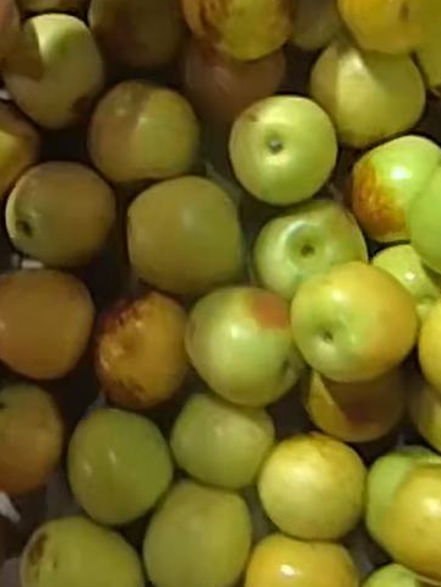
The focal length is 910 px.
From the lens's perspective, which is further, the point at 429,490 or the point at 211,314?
the point at 211,314

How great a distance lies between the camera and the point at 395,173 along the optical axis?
0.333 m

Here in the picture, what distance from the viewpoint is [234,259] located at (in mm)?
334

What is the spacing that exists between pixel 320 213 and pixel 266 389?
6.7 centimetres

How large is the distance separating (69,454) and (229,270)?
92mm

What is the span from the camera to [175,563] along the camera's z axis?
331mm

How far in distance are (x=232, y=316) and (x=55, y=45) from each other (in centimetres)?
11.7

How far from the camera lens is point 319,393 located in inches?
13.07

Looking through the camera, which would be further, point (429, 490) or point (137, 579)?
point (137, 579)

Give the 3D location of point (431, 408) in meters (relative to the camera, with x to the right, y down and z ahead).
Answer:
(0.077, 0.042, 0.330)

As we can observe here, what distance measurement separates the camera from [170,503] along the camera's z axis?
339 mm

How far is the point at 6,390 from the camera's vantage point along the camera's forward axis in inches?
13.62

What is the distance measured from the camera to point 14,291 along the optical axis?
335 mm

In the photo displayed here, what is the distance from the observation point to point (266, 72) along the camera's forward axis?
1.113 ft

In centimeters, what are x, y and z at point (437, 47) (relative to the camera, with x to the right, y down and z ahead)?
(7.8, -8.8, 33.3)

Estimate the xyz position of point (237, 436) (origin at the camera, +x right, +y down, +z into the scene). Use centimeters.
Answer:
(0.6, 5.4, 33.7)

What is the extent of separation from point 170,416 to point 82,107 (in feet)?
0.394

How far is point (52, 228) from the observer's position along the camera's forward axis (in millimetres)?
339

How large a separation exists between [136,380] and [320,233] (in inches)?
3.37

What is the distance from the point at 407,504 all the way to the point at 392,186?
0.114m
